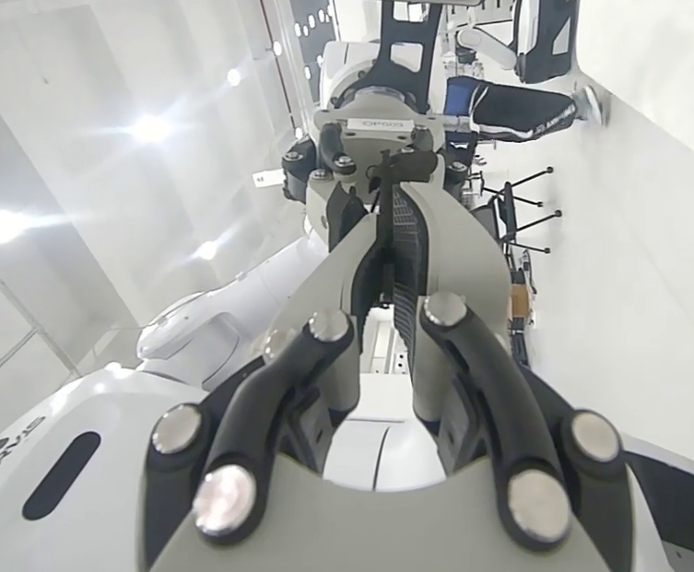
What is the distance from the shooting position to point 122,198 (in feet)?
14.056

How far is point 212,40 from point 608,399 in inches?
220.20

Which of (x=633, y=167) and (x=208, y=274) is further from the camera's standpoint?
(x=208, y=274)

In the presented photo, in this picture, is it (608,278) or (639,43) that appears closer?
(639,43)

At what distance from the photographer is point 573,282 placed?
2.928 m

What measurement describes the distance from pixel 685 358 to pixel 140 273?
4.628 metres

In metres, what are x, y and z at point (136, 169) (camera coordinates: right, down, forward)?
(-2.181, -1.276, 4.366)

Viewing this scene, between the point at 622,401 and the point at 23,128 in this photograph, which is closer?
the point at 622,401

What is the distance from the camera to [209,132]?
508.7cm

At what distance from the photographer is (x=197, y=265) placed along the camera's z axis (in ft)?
17.320

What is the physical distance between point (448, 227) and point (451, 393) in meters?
0.038

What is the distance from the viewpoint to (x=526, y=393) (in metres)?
0.073

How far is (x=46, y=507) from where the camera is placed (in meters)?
0.389

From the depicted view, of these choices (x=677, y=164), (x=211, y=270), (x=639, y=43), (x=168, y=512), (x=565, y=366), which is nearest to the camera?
(x=168, y=512)

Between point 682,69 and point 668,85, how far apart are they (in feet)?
0.064

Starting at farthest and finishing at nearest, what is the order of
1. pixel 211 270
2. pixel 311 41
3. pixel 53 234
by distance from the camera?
pixel 311 41, pixel 211 270, pixel 53 234

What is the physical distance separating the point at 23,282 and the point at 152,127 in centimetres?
186.9

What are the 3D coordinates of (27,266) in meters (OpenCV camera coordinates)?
(-2.758, -0.236, 3.905)

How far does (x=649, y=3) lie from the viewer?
30.8 cm

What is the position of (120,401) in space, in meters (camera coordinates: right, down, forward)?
(-0.219, 0.104, 0.456)

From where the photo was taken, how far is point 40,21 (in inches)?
134.10

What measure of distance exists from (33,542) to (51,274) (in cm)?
448.7

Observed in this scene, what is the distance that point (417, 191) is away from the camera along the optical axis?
0.111 m
